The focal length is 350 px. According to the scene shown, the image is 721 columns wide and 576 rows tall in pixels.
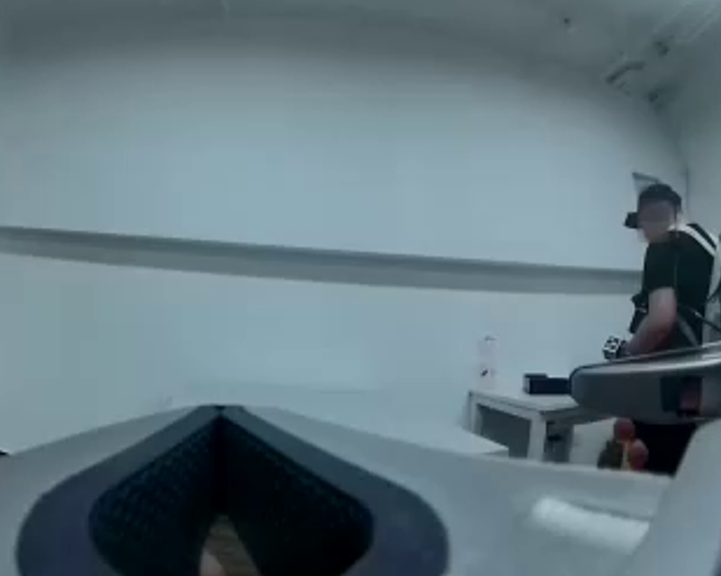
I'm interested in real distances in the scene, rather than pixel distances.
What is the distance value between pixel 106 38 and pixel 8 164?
1050mm

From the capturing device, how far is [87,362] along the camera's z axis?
1458 millimetres

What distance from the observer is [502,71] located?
7.175ft

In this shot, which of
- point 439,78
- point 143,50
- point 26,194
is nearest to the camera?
point 26,194

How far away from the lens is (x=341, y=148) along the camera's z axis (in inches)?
70.84

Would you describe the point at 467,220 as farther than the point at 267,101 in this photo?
Yes

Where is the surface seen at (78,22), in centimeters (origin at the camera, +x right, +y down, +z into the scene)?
(-171.3, -178.4, 137.8)

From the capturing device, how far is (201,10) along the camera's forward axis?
5.237ft

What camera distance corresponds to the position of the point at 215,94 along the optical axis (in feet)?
5.331

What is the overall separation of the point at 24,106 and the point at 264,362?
7.030ft

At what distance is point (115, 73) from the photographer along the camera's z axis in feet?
4.768

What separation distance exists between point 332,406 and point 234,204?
1042mm

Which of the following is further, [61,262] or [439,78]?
[439,78]

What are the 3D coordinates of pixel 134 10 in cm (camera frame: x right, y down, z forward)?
(-127.7, -177.4, 146.3)

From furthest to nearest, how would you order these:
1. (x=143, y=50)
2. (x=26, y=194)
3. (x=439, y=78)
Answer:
(x=439, y=78) > (x=143, y=50) > (x=26, y=194)

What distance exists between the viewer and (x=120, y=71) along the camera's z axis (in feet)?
4.799

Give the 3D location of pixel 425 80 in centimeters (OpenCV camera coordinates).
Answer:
(46.6, -120.6, 200.0)

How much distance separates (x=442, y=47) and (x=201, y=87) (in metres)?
1.557

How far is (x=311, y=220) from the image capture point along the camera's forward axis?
5.636 ft

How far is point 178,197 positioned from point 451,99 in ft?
5.549

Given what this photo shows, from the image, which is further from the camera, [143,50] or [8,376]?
[143,50]

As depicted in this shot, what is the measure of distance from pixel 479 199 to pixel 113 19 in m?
2.540

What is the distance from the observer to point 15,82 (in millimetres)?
1232
